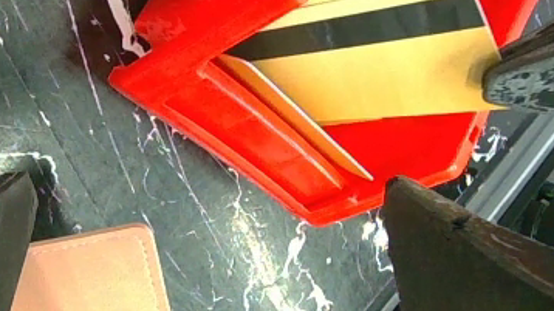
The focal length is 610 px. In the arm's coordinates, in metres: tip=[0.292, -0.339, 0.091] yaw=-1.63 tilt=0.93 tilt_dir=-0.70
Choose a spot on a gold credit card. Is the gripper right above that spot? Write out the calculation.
Gold credit card: at (406, 50)
Where the gripper would land: (62, 133)
Error right in the image ~ 0.066 m
Error up in the image ~ 0.032 m
Image right, in the arm's axes = (cos(yaw), sin(yaw)) = (cos(-1.63), sin(-1.63)) = (-0.059, -0.998)
Image up, in the arm's axes = (-sin(yaw), cos(yaw)) = (0.998, -0.059)
Move = error right * image right + error up * image up = 0.066 * (-0.059, -0.998) + 0.032 * (0.998, -0.059) = (0.028, -0.068) m
Target = tip + move = (0.292, -0.339) + (0.028, -0.068) = (0.320, -0.407) m
Distance to move = sqrt(0.028**2 + (-0.068)**2) = 0.074 m
Lined up (within 0.02 m)? 0.074 >= 0.02, so no
